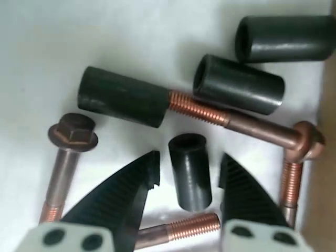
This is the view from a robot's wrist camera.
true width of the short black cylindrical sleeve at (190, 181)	17 millimeters
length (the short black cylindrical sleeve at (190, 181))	37 millimeters
